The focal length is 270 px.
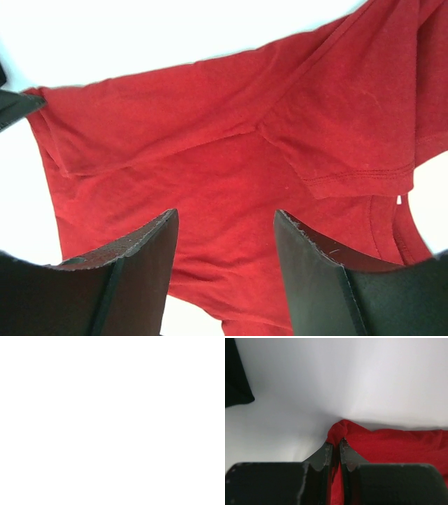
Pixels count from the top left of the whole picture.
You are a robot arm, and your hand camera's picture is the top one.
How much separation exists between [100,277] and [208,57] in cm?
29.4

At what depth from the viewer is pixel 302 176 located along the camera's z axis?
0.889 ft

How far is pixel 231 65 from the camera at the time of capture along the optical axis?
29.5 centimetres

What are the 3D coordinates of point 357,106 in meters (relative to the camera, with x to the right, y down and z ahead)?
(0.108, -0.059, 0.227)

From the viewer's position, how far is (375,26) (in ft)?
0.71

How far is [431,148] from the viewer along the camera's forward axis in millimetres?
226

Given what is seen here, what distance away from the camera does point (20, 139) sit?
1.545 feet

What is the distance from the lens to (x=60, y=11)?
35.4 centimetres

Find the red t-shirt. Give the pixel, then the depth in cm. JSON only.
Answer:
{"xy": [210, 154], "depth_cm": 32.6}

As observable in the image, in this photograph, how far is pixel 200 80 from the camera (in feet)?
1.01

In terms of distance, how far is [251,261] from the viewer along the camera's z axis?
13.15 inches

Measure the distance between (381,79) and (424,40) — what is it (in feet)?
0.16

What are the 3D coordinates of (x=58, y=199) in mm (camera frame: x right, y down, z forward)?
(-297, 40, 455)

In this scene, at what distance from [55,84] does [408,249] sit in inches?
20.57

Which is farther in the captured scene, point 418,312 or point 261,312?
point 261,312

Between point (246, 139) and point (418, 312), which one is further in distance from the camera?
point (246, 139)

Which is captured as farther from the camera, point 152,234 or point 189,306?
point 189,306

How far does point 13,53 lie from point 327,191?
509mm
